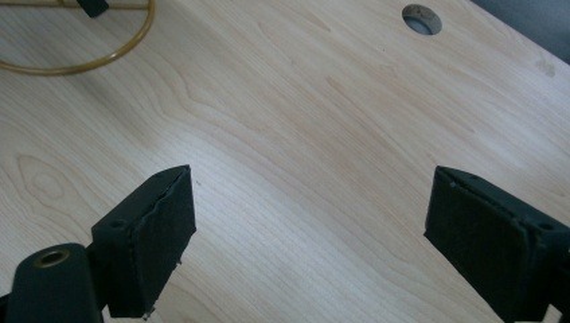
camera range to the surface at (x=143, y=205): 7.1cm.
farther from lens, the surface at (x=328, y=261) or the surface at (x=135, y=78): The surface at (x=135, y=78).
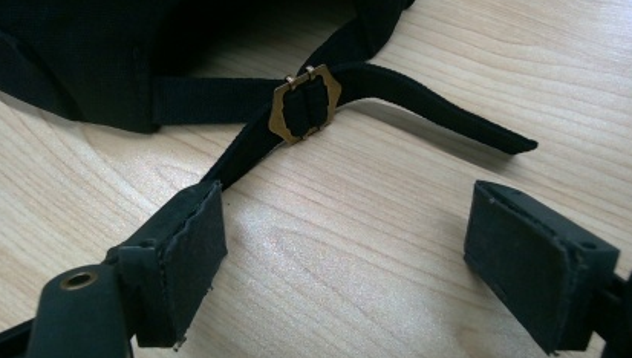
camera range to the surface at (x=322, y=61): 13.1cm.
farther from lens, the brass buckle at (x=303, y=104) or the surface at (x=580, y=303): The brass buckle at (x=303, y=104).
